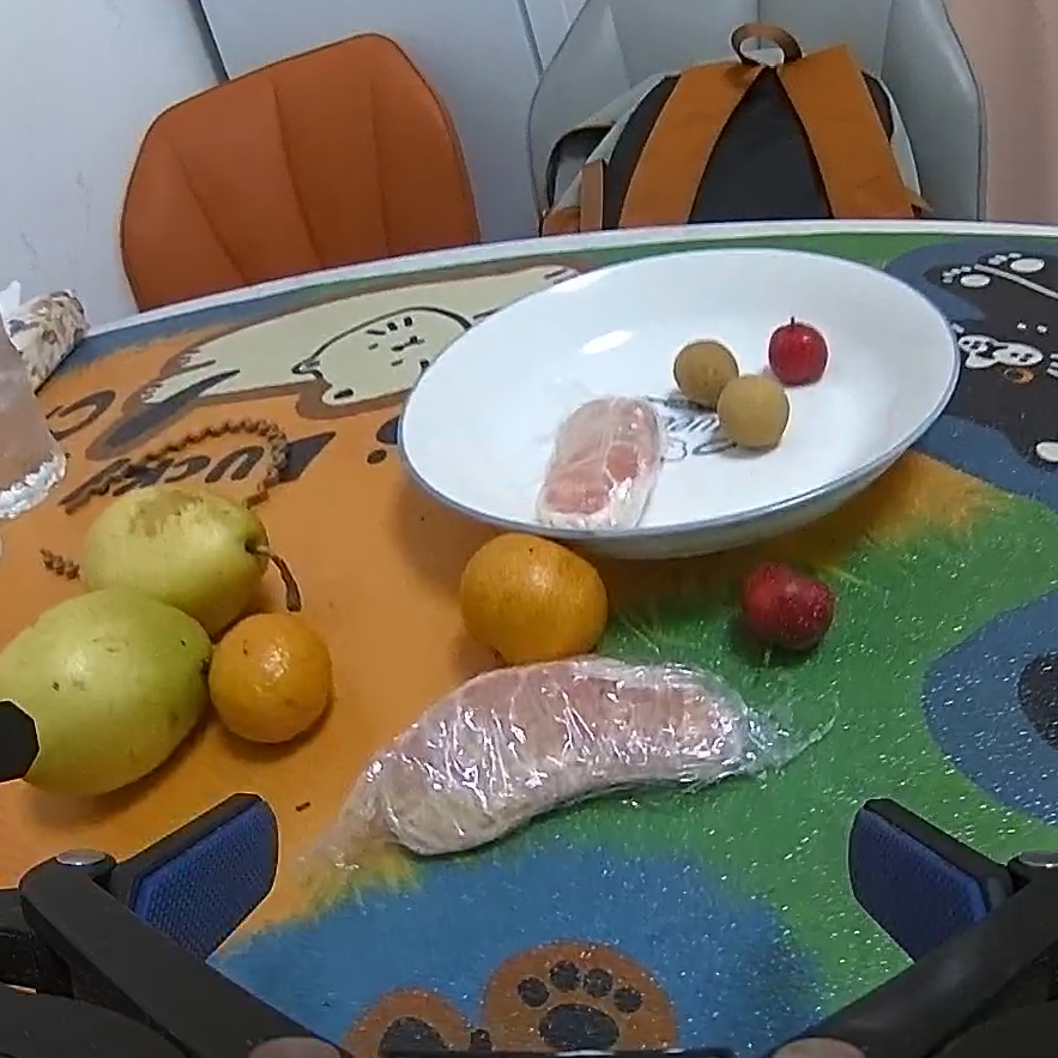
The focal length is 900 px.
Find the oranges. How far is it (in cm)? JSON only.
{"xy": [533, 597], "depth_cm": 24.8}
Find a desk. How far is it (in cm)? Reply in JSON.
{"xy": [951, 707], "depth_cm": 22.6}
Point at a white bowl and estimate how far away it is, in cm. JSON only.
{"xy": [880, 360], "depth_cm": 32.4}
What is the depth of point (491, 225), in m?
1.17
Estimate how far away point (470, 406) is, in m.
0.36
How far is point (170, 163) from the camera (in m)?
1.05
